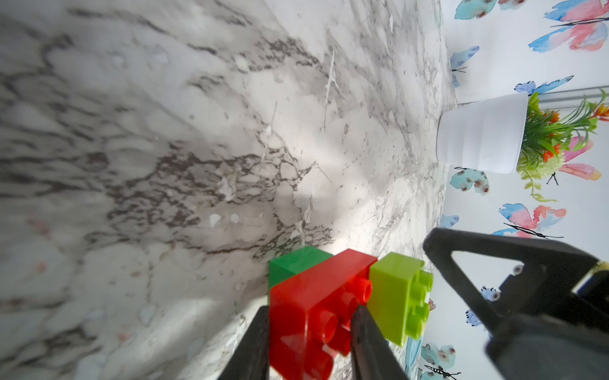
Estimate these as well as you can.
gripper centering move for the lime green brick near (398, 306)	3.8 cm to the right, 0.8 cm up
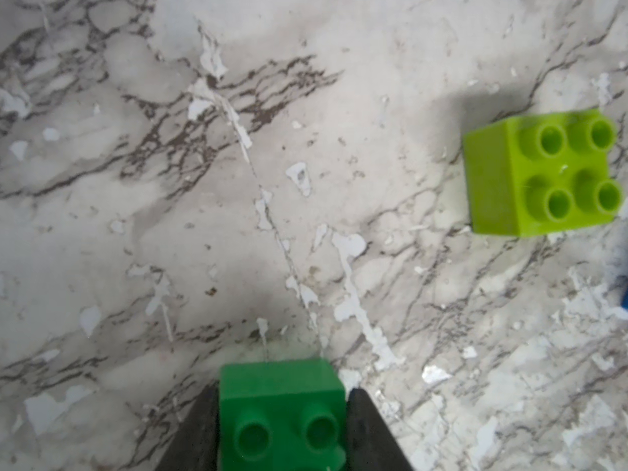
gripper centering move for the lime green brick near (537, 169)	7.3 cm to the right, 5.5 cm up
